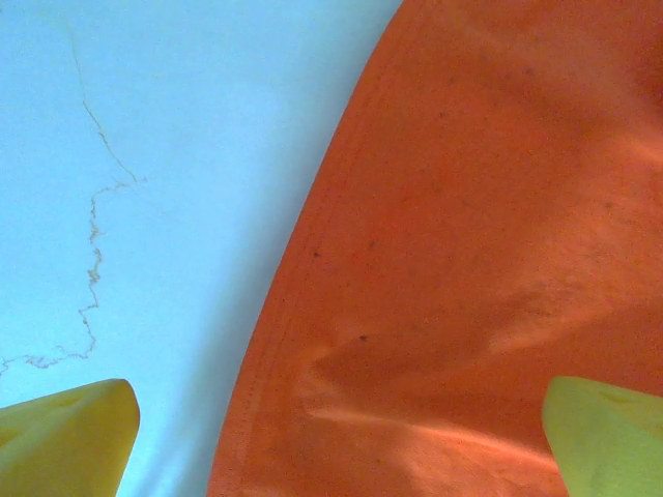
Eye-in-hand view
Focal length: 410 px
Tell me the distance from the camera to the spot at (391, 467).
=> 207 mm
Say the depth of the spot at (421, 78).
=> 194 mm
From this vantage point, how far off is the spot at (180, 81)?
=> 202 mm
